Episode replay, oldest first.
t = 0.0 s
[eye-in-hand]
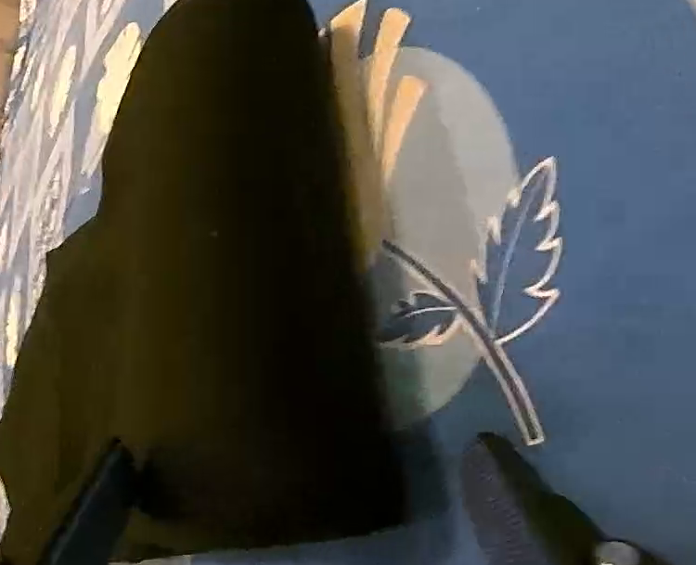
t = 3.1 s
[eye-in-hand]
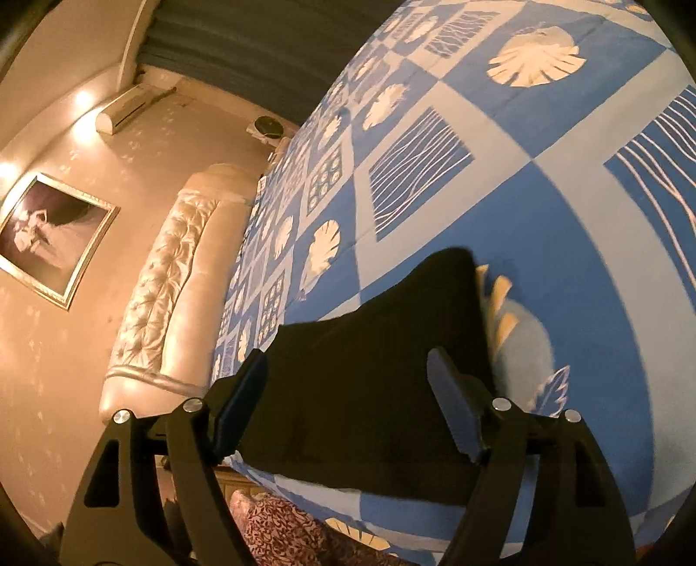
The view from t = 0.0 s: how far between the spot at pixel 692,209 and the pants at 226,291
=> It's about 101mm.
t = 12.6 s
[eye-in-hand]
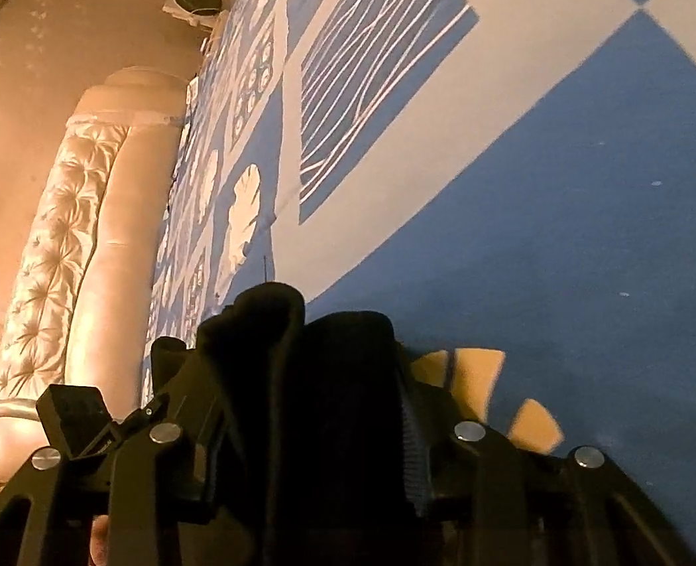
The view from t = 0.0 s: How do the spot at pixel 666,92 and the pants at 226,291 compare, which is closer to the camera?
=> Looks like the spot at pixel 666,92.
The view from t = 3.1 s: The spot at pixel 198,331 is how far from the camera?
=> Roughly 1140mm.
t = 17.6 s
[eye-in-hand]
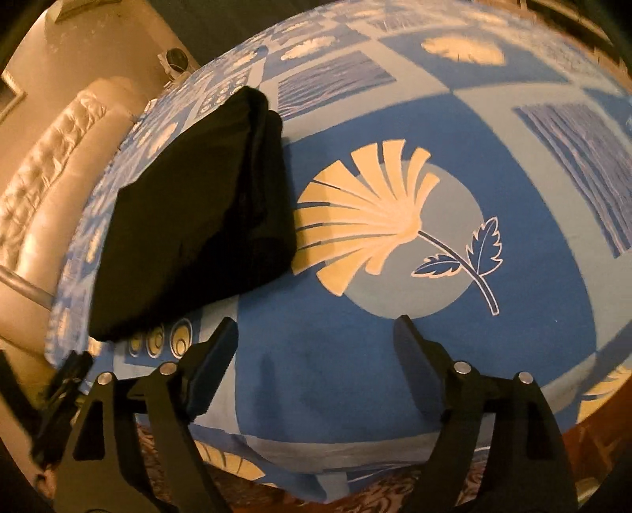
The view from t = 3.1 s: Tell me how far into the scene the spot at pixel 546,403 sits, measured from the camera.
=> Looks like 111mm.
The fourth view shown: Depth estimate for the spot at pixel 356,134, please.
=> It's 200mm away.
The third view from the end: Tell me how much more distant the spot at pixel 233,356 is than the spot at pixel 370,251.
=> That's about 504mm.
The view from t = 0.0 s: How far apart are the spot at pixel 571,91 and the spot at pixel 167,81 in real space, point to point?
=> Around 107mm, point to point.
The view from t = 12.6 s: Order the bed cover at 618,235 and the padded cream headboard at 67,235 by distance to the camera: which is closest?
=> The bed cover is nearer.
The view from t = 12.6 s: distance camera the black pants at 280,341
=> Its depth is about 98mm.
